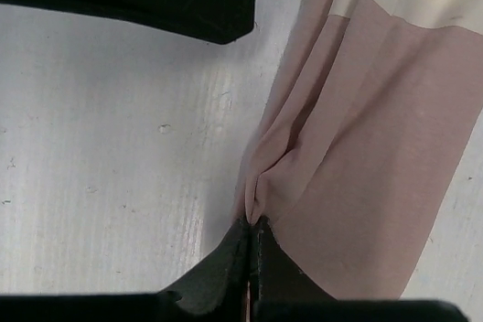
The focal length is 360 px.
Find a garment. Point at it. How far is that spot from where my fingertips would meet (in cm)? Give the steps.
Where the fingertips would meet: at (255, 222), depth ≈ 14.8 cm
Garment: at (402, 32), depth ≈ 13.8 cm
Ahead = object depth - fingertip depth = 13.8 - 14.8 = -1.0 cm
Right of the fingertips ≈ 5.8 cm
Down from the fingertips ≈ -7.5 cm
Straight-line distance = √(ahead² + right² + down²) = √((-1.0)² + 5.8² + (-7.5)²) = 9.5 cm
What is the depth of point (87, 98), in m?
0.142
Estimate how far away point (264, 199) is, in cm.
14.7
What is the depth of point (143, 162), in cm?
14.8
